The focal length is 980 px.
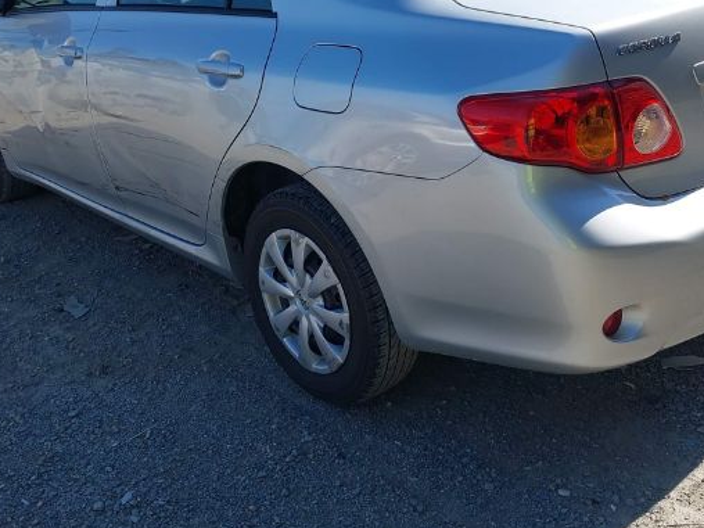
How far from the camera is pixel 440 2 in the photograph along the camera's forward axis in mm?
2806

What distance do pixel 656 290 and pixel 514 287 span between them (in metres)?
0.37

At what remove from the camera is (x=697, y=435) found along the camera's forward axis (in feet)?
10.2

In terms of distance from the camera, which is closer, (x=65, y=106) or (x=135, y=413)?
(x=135, y=413)

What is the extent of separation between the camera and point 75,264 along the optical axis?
4.90 meters

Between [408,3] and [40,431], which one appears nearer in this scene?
[408,3]

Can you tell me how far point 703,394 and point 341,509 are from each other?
1.30 metres

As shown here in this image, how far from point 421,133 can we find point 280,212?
2.39 feet

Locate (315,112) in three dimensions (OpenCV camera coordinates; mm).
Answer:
(-113, -467, 3024)

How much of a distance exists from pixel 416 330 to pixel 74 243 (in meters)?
2.74

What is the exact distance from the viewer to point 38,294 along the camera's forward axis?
461cm

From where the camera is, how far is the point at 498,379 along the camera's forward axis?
11.6 ft

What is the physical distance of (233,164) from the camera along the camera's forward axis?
3424 millimetres

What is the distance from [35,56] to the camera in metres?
4.61

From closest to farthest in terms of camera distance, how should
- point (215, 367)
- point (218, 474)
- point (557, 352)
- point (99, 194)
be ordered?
point (557, 352) → point (218, 474) → point (215, 367) → point (99, 194)

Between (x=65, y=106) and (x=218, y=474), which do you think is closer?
(x=218, y=474)

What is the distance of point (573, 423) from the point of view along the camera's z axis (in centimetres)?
325

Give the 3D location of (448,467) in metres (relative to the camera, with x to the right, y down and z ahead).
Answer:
(0.30, 0.63, 3.10)

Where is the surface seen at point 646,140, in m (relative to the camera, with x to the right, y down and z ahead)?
(0.78, -0.33, 2.58)

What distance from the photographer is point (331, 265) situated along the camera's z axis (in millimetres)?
3156

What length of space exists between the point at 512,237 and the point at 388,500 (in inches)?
36.3

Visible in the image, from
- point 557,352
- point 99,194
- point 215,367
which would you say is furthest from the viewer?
point 99,194

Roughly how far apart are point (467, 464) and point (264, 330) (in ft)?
3.12
